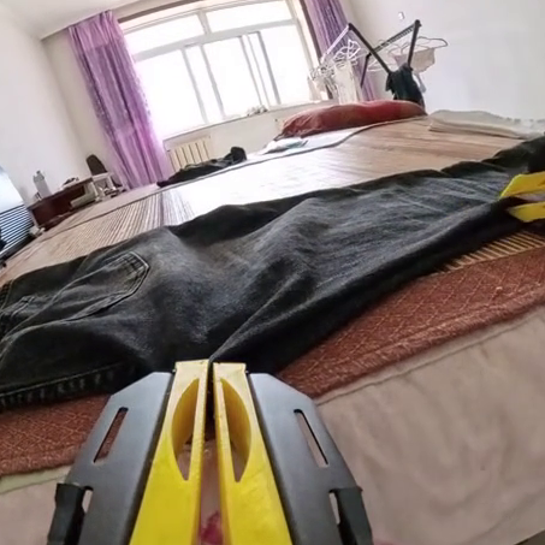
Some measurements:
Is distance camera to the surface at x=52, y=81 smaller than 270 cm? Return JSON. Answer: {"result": false}
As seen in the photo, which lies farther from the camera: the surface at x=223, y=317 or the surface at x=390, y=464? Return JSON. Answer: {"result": "surface at x=223, y=317"}
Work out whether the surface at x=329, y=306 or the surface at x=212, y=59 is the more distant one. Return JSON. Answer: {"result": "surface at x=212, y=59"}
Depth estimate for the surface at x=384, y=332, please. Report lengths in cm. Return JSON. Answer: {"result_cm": 27.6}
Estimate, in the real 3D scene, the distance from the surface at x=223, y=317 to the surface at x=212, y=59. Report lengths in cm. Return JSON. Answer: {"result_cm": 632.0}
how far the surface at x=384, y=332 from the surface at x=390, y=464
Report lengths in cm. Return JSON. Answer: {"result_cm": 10.8}
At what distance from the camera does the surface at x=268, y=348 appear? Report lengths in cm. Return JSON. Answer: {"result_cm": 27.4}
